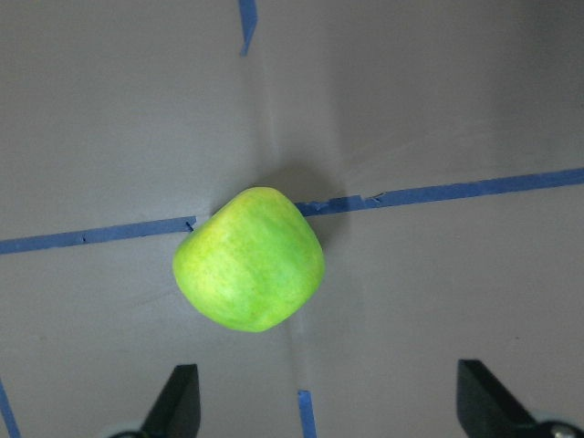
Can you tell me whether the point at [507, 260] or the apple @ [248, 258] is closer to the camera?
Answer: The apple @ [248, 258].
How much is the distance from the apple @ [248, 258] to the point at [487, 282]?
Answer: Around 17 centimeters.
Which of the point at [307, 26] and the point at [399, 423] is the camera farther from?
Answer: The point at [399, 423].
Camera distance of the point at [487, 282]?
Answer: Around 28 centimeters.
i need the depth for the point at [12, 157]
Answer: Around 28 centimeters.
